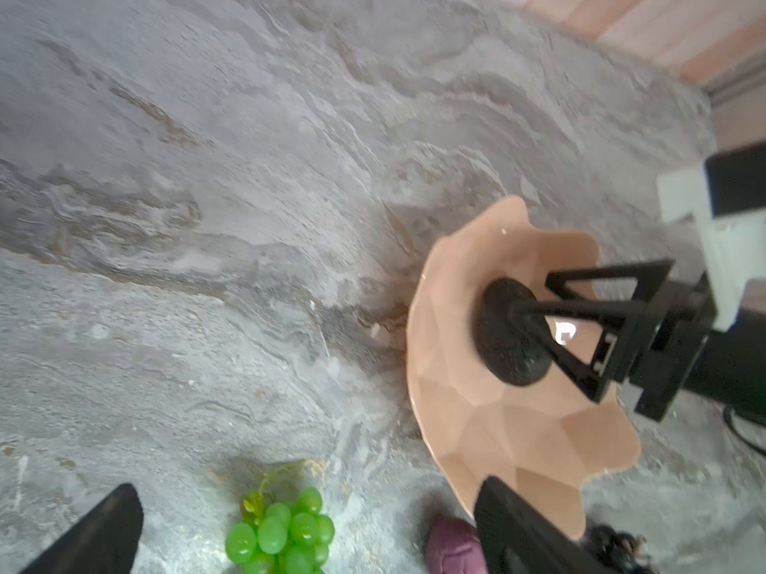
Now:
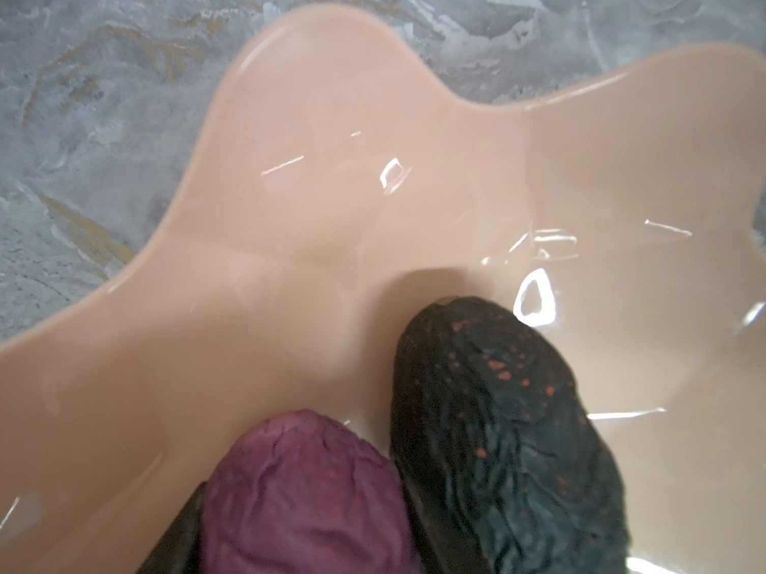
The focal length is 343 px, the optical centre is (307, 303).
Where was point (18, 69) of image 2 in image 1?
[385, 162]
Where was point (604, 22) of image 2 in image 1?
[559, 217]
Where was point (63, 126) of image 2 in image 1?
[394, 184]
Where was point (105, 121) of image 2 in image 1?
[406, 188]
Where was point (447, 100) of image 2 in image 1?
[528, 223]
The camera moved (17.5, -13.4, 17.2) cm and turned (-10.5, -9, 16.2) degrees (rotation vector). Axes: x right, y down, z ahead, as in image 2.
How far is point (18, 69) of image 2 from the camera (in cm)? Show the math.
In image 1: (385, 162)
Lens distortion: small, but non-square pixels can throw off triangulation
Estimated depth ≈ 11.5 cm
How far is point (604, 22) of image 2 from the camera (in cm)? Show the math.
In image 1: (559, 217)
Lens distortion: small, but non-square pixels can throw off triangulation
Estimated depth ≈ 14.9 cm
